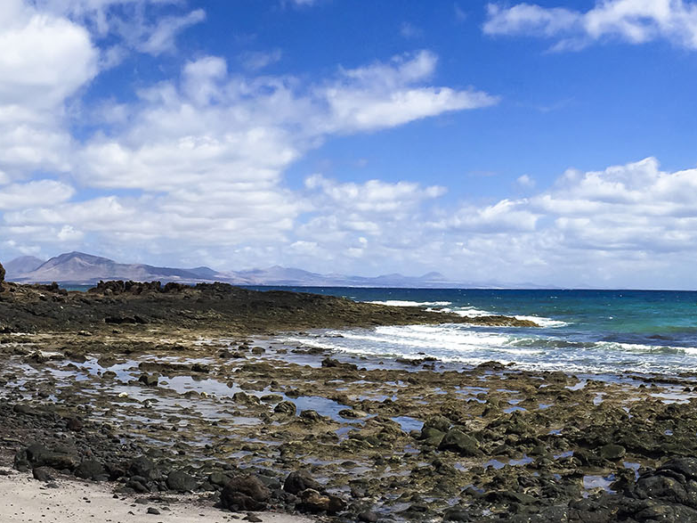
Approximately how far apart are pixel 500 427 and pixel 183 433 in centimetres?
667

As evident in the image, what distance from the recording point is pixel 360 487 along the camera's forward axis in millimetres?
12762

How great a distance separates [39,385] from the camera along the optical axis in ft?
68.6

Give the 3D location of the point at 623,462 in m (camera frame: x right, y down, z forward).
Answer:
(4.72, 3.57, 15.61)

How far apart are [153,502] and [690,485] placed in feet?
21.8

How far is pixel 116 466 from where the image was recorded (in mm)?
12459

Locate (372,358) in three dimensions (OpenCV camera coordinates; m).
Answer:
(0.80, 3.86, 33.32)

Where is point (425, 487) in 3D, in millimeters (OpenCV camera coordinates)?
(1118, 3468, 12993)

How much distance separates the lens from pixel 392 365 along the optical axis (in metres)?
30.7

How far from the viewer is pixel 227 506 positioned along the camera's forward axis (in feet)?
36.5

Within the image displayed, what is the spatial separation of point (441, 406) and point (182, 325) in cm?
2637

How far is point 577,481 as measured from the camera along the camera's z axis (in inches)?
553

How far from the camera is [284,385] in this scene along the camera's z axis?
23.7 metres

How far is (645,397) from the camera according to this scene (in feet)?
79.4

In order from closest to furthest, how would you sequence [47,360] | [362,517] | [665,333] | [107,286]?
[362,517], [47,360], [665,333], [107,286]

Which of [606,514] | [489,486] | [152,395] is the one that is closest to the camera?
[606,514]

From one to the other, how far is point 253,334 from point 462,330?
1686 centimetres

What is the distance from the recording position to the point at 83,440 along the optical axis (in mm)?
14623

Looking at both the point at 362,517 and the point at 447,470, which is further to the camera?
the point at 447,470

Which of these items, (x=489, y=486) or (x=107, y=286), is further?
(x=107, y=286)

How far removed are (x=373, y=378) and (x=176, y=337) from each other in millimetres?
14866

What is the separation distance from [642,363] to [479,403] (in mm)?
15190

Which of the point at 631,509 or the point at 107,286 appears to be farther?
the point at 107,286
